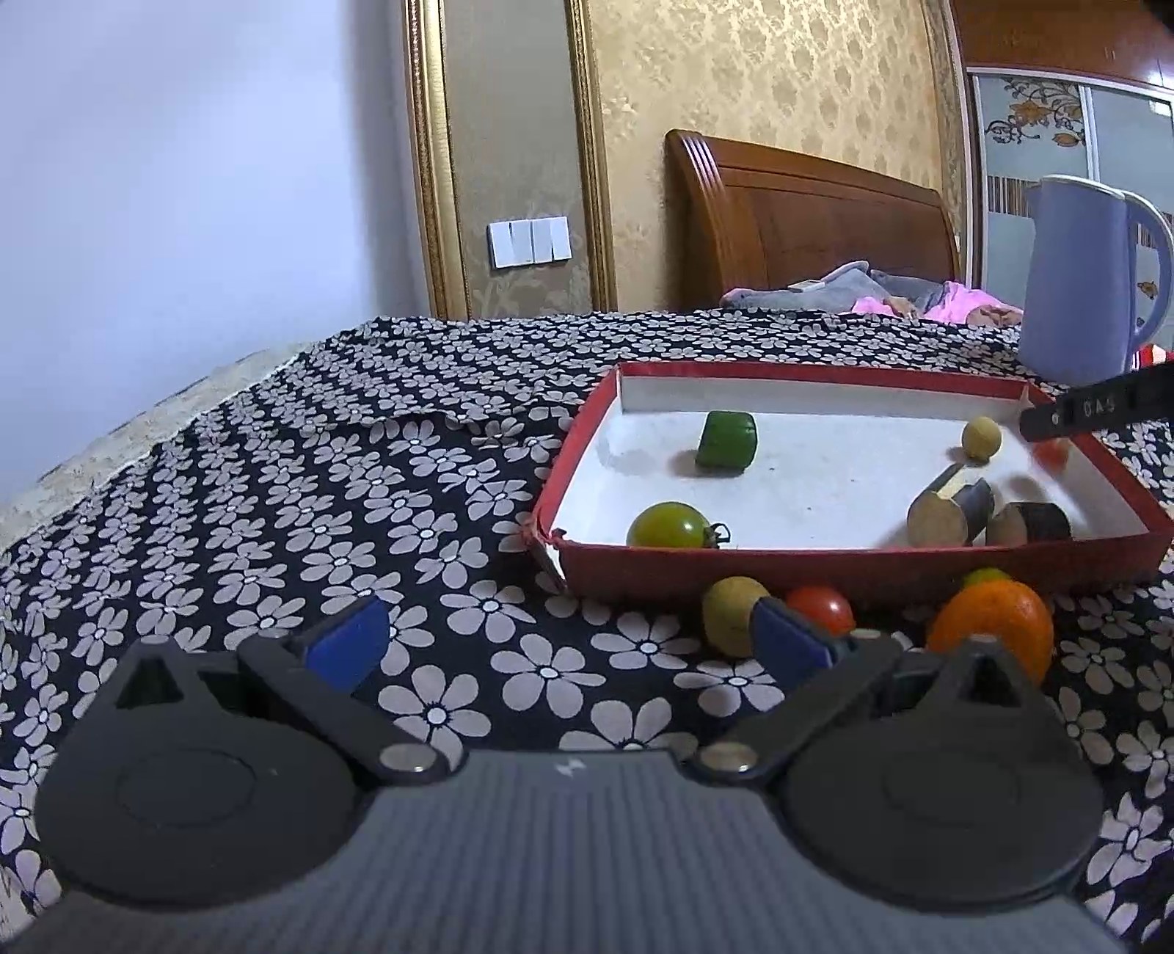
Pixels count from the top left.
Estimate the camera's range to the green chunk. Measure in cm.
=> The camera is 27.8 centimeters from the green chunk.
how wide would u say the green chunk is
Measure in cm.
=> Somewhere near 3.0 centimeters.
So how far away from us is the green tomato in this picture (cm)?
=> It's about 20.1 centimeters away.
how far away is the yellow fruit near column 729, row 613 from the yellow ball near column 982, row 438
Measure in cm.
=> It's about 22.1 centimeters.
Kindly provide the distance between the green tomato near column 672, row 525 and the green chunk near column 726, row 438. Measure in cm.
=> Close to 9.6 centimeters.
